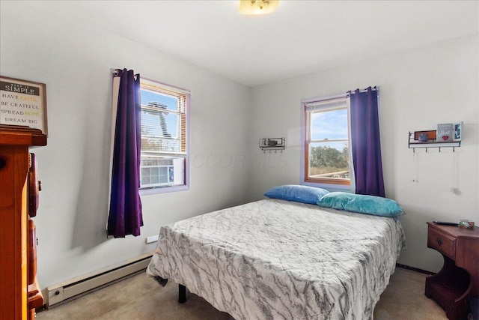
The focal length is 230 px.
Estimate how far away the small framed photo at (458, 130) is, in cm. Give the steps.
Endpoints: (458, 122), (457, 141)
Real span ≈ 18.9 cm
Apparent span = √((458 - 457)² + (141 - 122)²) = 19 px
Depth = focal length · real span / apparent span = 230 · 18.9 / 19 = 228.8 cm
